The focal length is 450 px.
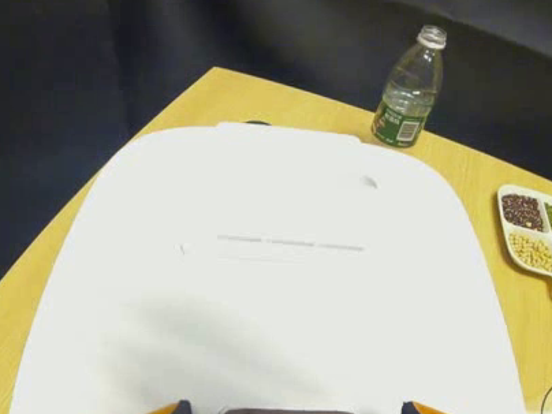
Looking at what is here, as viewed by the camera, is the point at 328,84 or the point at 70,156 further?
the point at 70,156

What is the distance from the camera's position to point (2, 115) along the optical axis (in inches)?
23.82

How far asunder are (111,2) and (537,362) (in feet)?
2.81

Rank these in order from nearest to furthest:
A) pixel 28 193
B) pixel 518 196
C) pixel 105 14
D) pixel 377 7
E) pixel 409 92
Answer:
pixel 409 92 → pixel 518 196 → pixel 377 7 → pixel 105 14 → pixel 28 193

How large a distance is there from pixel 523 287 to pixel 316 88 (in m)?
0.48

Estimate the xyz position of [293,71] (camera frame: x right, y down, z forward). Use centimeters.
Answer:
(2.5, -25.4, 69.0)

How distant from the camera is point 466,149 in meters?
0.59

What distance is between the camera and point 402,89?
1.476 ft

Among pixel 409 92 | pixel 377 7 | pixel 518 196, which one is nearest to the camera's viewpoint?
pixel 409 92

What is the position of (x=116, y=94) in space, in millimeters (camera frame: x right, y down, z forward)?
(-311, -250, 787)

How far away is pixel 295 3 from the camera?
1.990 feet

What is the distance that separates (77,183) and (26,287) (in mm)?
519

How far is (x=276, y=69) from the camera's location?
696 mm

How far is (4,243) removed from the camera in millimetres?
731

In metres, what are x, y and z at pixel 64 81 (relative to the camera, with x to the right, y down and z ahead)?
(-0.372, -0.254, 0.676)

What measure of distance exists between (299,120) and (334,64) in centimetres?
16.3

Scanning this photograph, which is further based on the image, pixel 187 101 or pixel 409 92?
pixel 187 101

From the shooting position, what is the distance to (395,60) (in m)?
0.63

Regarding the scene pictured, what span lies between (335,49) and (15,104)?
1.739 ft

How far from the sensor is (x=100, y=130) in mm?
810

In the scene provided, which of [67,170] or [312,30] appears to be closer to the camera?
[312,30]

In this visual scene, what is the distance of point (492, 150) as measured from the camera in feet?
2.23
